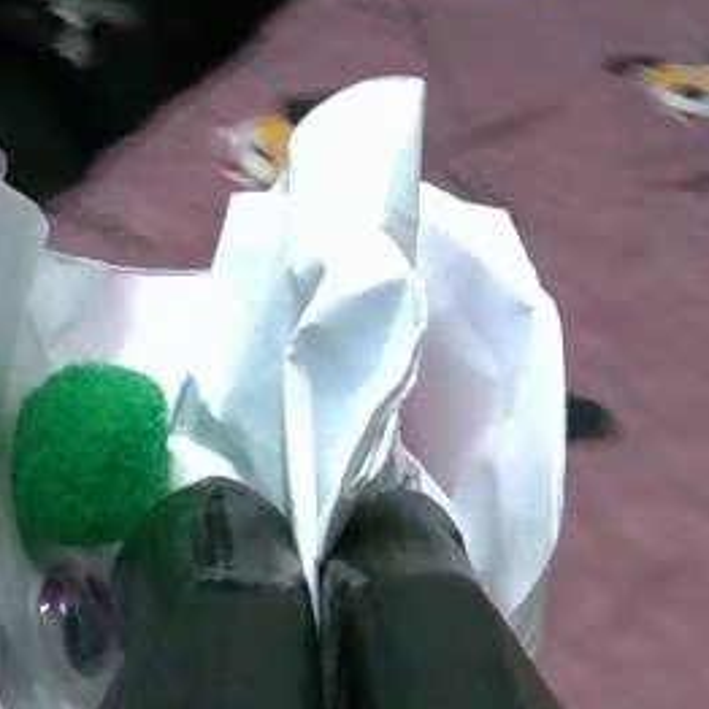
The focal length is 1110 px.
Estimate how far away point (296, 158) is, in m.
0.11
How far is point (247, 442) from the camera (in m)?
0.10
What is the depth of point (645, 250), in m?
0.74
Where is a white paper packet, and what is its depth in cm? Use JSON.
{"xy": [363, 345], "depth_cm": 8.7}
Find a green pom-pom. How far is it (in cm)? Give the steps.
Position in the image: (93, 428)
Opposite edges: (92, 363), (92, 545)
Size in the image = 545 − 363 = 182 px
True size ≈ 1.8 cm
Depth = focal length × true size ÷ size in the image = 1110 × 1.8 ÷ 182 = 11.0 cm
